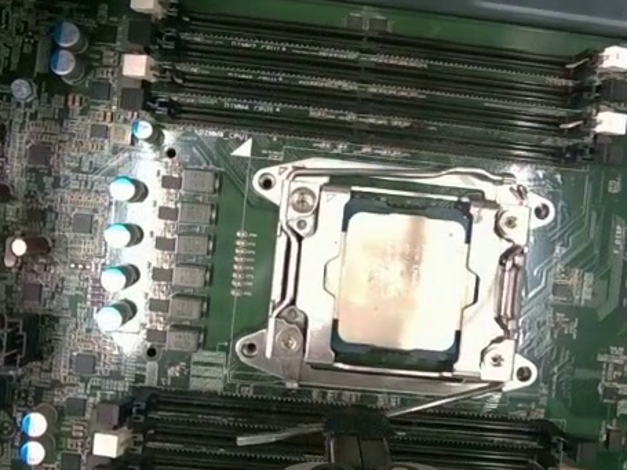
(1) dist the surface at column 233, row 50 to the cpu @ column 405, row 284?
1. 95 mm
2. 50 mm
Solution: 1
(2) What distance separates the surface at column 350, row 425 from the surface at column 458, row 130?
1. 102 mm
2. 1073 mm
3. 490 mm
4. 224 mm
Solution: 1
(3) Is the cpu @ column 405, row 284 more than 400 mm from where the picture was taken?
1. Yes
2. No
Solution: 2
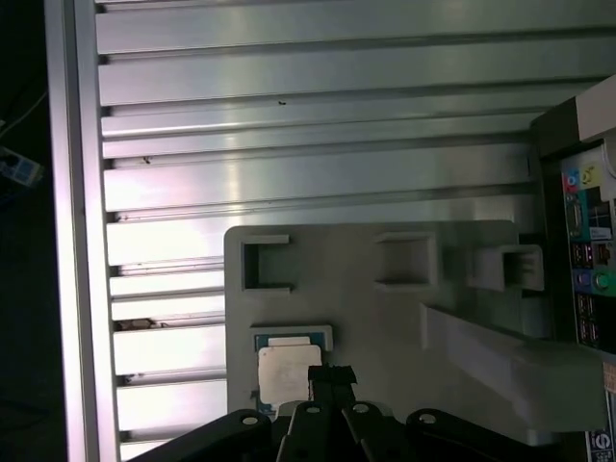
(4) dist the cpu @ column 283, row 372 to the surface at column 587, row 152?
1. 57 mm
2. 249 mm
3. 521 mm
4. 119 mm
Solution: 2
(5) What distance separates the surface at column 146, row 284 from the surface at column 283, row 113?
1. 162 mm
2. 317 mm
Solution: 1
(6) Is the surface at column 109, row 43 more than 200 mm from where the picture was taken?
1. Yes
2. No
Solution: 1
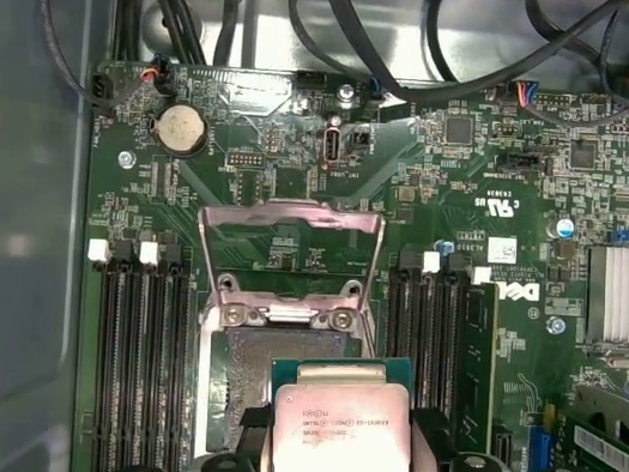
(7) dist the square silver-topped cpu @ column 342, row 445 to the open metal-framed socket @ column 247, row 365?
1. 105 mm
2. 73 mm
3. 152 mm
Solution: 2
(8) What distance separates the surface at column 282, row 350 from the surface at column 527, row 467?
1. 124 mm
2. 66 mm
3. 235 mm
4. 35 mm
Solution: 1
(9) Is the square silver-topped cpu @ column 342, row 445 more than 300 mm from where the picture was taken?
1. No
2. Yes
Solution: 1
